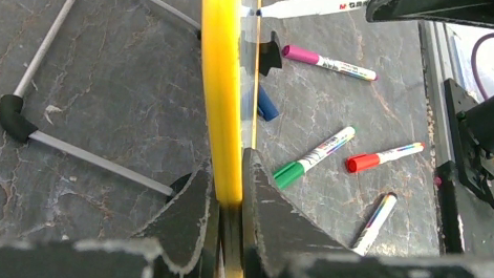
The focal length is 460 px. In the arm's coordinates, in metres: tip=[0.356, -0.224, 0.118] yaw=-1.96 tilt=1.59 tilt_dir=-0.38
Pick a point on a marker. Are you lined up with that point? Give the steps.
Marker: pixel (298, 167)
Where the gripper would land, going straight down: (111, 267)
Gap right in the picture ≈ 0.123 m
Gap up in the picture ≈ 0.098 m
Picture right, in the arm's axes = (cos(yaw), sin(yaw)) = (cos(-1.96), sin(-1.96)) = (-0.379, -0.925)
Picture up, in the arm's axes = (-sin(yaw), cos(yaw)) = (0.925, -0.379)
Move = gap right · picture right + gap up · picture up = 0.123 · (-0.379, -0.925) + 0.098 · (0.925, -0.379) = (0.044, -0.151) m
Goal = tip + move = (0.356, -0.224) + (0.044, -0.151) = (0.400, -0.375) m
Distance to move = √(0.044² + (-0.151)²) = 0.157 m
Lined up (within 0.02 m)? 0.157 ≥ 0.02, so no
